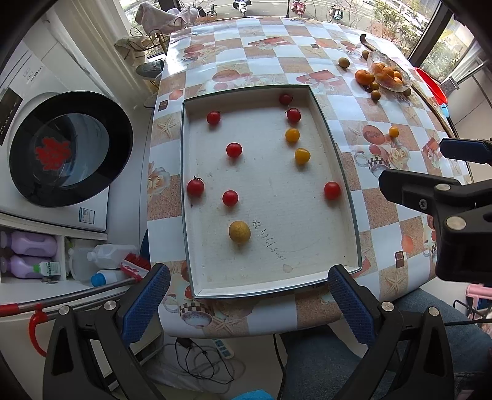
> Am I right that the dull yellow fruit at (240, 232) is wider than 6 centimetres? Return a boolean.
false
> Range to the dull yellow fruit at (240, 232), in centimetres? Just the number.
21.9
> At what distance from the camera does the white tray appear, in centimetres? Just the number.
23.8
> depth from camera for the red cherry tomato at (229, 198)
I need it in centimetres. Just the number.
23.6
